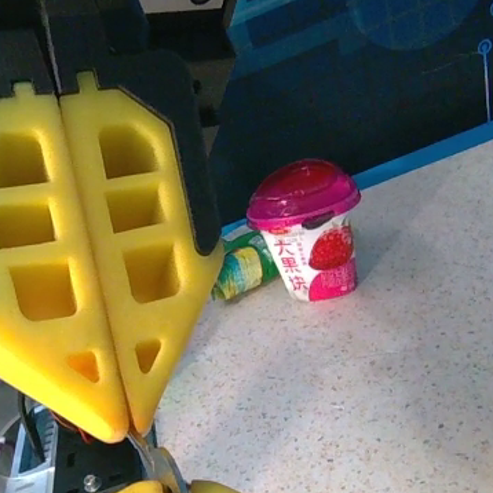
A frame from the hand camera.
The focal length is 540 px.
What would the pink-lidded yogurt cup at x=305, y=232 measure tip to tip in millimeters? -> 127 mm.
Please check if the pink-lidded yogurt cup at x=305, y=232's width goes beyond 43 mm. Reply YES or NO. -> YES.
Please tell me the depth of the pink-lidded yogurt cup at x=305, y=232 as seen from the camera. Use millimeters. -> 458 mm.
